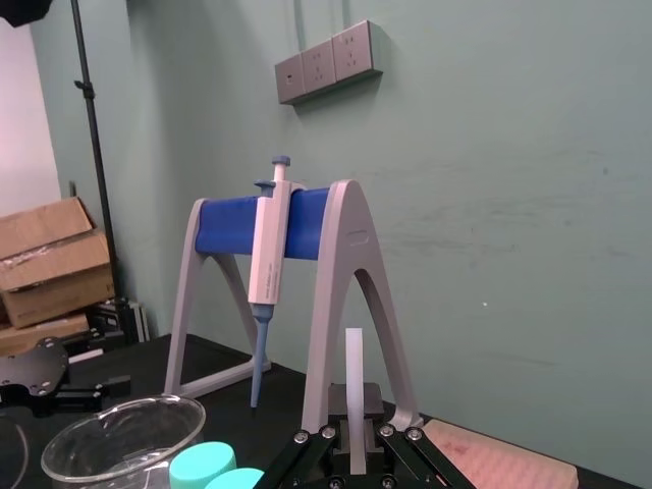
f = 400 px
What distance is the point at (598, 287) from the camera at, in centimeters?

57.0

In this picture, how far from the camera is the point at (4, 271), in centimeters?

150.0

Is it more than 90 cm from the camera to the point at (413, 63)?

No

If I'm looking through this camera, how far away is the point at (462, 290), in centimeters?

71.5

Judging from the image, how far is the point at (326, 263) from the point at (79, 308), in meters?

1.735

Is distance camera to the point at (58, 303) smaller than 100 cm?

No

